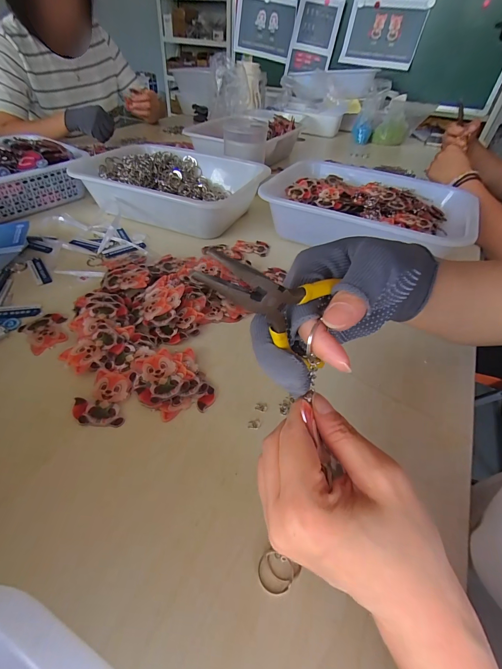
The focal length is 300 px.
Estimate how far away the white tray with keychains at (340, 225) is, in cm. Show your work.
Edge pixels: (258, 196), (478, 212)
Actual span ≈ 40.0 cm
Span in pixels = √((478 − 258)² + (212 − 196)²) = 221 px
Distance from the camera = focal length × actual span / span in pixels = 300 × 40.0 / 221 = 54.3 cm
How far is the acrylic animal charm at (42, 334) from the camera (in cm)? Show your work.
Edge pixels: (27, 341), (66, 320)
Actual span ≈ 5.4 cm
Span in pixels = √((66 − 27)² + (341 − 320)²) = 44 px
Distance from the camera = focal length × actual span / span in pixels = 300 × 5.4 / 44 = 36.8 cm
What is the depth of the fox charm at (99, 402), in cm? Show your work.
Edge pixels: (75, 398), (128, 398)
Actual span ≈ 5.2 cm
Span in pixels = 128 − 75 = 53 px
Distance from the camera = focal length × actual span / span in pixels = 300 × 5.2 / 53 = 29.4 cm
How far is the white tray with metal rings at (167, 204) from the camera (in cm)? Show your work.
Edge pixels: (67, 169), (251, 205)
Actual span ≈ 37.6 cm
Span in pixels = √((251 − 67)² + (205 − 169)²) = 187 px
Distance from the camera = focal length × actual span / span in pixels = 300 × 37.6 / 187 = 60.3 cm
